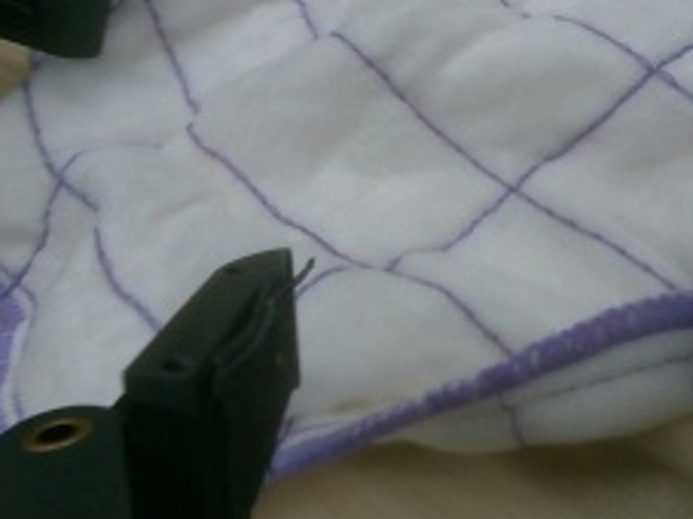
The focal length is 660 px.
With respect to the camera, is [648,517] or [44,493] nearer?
[44,493]

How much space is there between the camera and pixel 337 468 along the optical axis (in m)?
0.134

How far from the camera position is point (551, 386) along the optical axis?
10.1 centimetres

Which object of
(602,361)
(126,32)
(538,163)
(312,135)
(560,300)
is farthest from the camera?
(126,32)

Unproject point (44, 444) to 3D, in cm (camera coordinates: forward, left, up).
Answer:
(7.0, 3.0, -1.8)

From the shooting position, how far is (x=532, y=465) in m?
0.123

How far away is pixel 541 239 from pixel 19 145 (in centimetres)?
15.7

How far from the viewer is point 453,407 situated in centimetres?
10.7

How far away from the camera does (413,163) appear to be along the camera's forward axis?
6.46 inches

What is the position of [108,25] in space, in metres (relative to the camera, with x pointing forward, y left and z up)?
(0.214, 0.072, 0.072)

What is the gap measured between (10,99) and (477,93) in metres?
0.151

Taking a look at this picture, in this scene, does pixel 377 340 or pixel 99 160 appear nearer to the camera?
pixel 377 340

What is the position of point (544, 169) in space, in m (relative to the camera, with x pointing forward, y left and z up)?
(0.150, -0.047, 0.021)

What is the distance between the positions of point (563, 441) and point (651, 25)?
0.107 meters

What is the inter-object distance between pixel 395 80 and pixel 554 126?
0.150ft

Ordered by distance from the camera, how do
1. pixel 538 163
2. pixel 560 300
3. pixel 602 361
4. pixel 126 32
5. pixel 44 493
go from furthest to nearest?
1. pixel 126 32
2. pixel 538 163
3. pixel 560 300
4. pixel 602 361
5. pixel 44 493

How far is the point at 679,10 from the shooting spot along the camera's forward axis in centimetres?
15.9

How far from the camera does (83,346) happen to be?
0.519 ft

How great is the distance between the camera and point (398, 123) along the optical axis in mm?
170

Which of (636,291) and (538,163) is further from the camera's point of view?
(538,163)

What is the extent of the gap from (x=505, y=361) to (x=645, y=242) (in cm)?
4.3

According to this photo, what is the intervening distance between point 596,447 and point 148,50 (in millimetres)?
175

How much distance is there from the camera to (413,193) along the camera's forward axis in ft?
0.522
